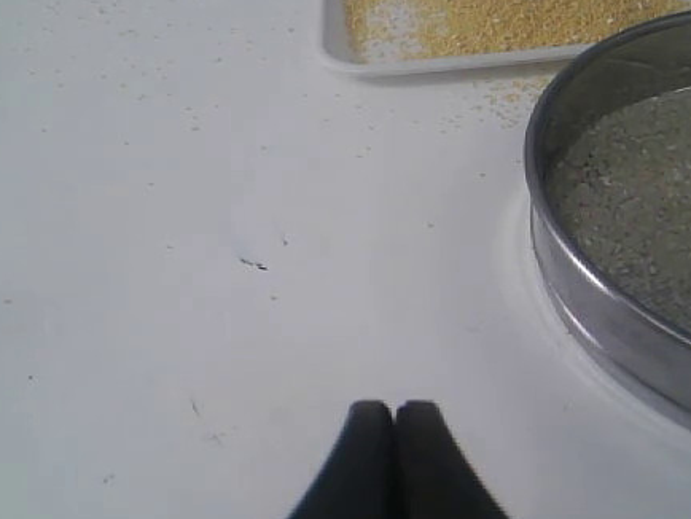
<question>closest to cam between the table @ (x=112, y=220) and pixel (x=257, y=97)?</question>
<answer>The table @ (x=112, y=220)</answer>
<question>Can the camera see the sieve right now?</question>
<answer>Yes</answer>
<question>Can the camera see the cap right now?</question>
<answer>No</answer>
